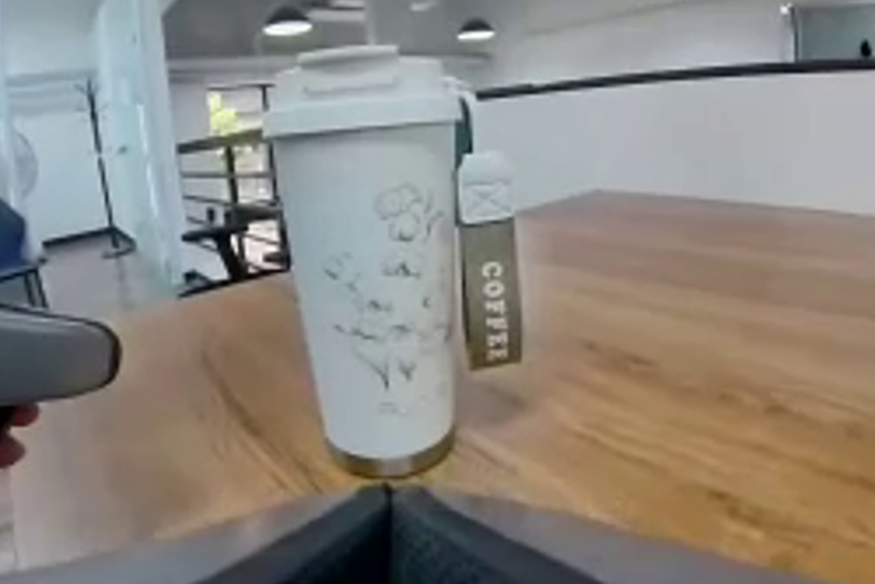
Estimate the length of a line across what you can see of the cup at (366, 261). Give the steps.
Actual span ~ 7.4 cm
Opposite edges: (293, 261), (458, 263)
Apparent span = sqrt((458 - 293)**2 + (263 - 261)**2) = 165 px
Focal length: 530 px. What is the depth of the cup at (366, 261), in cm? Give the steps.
Depth = focal length * actual span / apparent span = 530 * 7.4 / 165 = 23.8 cm
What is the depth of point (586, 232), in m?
0.73
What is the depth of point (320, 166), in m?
0.22
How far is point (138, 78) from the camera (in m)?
3.54
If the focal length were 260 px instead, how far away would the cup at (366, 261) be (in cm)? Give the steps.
Depth = focal length * actual span / apparent span = 260 * 7.4 / 165 = 11.7 cm
